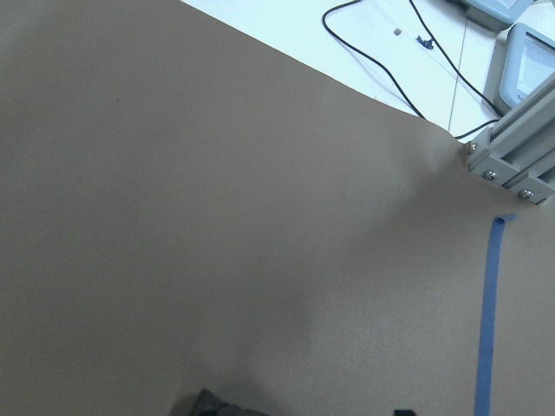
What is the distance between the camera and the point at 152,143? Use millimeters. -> 257 mm
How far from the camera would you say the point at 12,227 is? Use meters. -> 0.210 m
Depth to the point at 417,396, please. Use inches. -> 8.9 in
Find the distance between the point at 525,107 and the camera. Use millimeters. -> 284 mm
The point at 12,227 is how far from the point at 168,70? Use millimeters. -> 148 mm
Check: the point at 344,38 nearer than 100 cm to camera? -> yes
